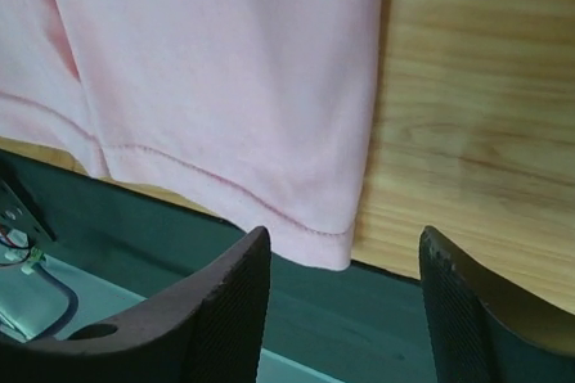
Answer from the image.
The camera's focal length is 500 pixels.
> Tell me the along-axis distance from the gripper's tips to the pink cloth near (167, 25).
0.064 m.
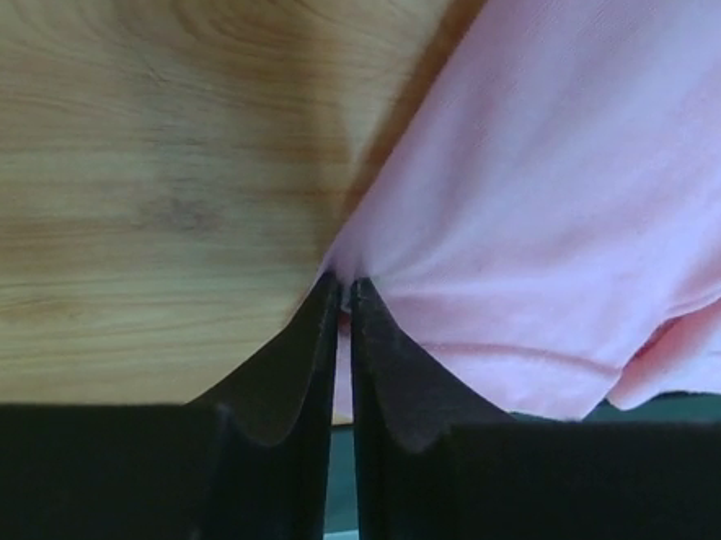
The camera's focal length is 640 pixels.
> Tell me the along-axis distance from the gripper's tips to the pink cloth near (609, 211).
0.006 m.
